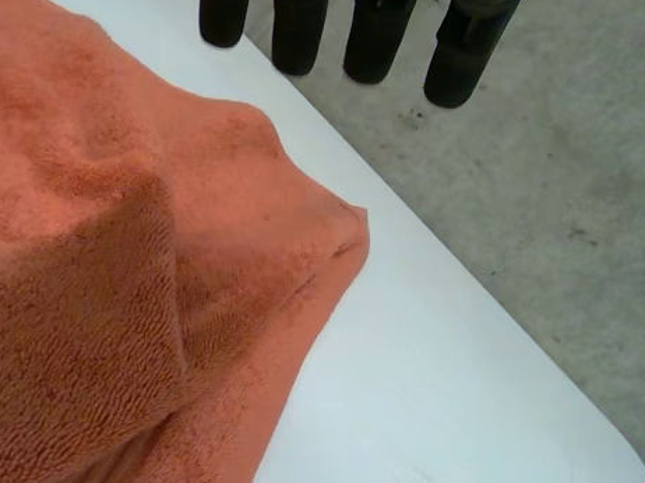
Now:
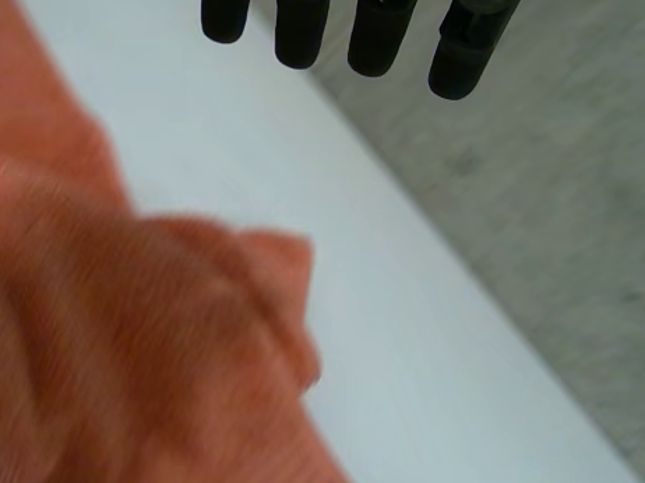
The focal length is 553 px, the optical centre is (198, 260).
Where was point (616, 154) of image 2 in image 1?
[552, 97]
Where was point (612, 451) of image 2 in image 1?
[569, 381]
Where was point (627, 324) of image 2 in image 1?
[574, 259]
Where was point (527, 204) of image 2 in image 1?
[473, 153]
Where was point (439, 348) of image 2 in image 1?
[410, 293]
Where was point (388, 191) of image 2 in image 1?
[343, 152]
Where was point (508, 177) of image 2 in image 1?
[455, 129]
